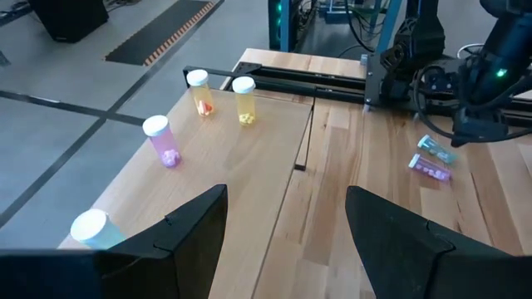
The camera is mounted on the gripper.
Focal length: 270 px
### From this vantage point, how far off is the yellow bottle near (198,75)? (in millimeters)
340

### What's the end-to-end length of the pink bottle near (155,125)? (in millimeters)
63

### the pink bottle near (155,125) how wide
(in millimeters)
23

